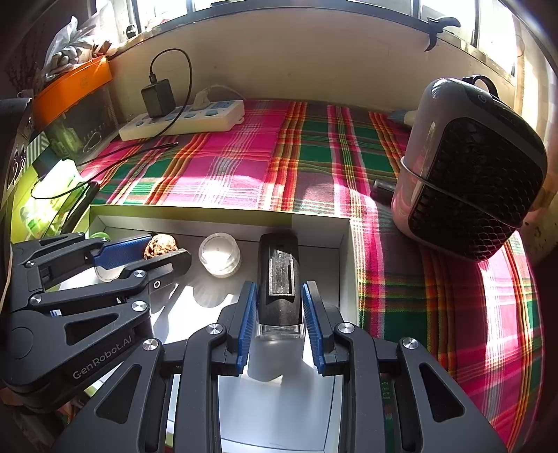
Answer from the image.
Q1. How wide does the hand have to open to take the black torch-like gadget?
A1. 2.3cm

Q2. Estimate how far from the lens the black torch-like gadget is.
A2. 10.7cm

